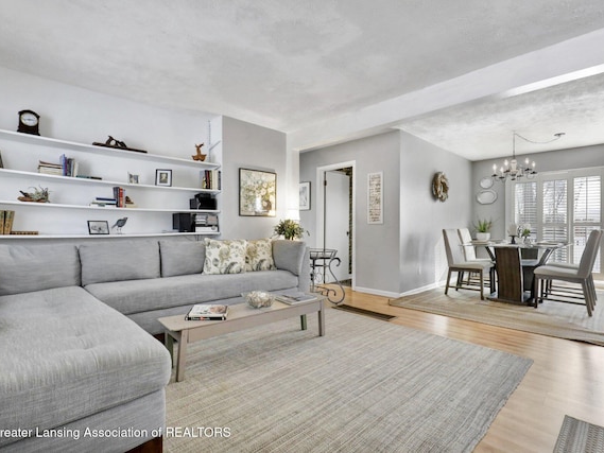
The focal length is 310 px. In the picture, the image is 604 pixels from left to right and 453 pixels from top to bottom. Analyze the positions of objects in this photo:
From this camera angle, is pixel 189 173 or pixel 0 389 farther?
pixel 189 173

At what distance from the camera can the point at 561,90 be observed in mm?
3346

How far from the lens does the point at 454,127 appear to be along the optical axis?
458 centimetres

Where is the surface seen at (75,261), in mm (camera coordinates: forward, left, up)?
(2792, 2062, -319)

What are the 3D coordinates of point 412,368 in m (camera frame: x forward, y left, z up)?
(2.25, -0.79, -1.02)

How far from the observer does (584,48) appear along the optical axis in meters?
2.47

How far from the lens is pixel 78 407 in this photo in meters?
1.13

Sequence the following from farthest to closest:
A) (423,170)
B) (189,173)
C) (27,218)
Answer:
(423,170) > (189,173) > (27,218)

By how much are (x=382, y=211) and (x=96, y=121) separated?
12.7 ft

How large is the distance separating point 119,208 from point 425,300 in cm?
404

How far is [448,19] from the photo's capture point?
227 centimetres

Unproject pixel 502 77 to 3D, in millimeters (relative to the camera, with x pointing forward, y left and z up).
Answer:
(2873, -1827, 1356)

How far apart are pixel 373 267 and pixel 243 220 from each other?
82.9 inches

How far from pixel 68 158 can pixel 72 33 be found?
50.1 inches

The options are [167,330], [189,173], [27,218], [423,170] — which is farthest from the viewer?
[423,170]

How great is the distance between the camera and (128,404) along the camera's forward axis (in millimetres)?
1271

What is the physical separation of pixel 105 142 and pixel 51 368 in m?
3.14

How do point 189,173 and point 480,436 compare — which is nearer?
point 480,436

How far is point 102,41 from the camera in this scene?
98.9 inches

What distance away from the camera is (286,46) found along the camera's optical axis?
2589 millimetres

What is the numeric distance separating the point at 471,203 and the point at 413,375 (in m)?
5.75

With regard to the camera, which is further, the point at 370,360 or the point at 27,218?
the point at 27,218

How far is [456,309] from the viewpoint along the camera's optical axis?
12.8ft
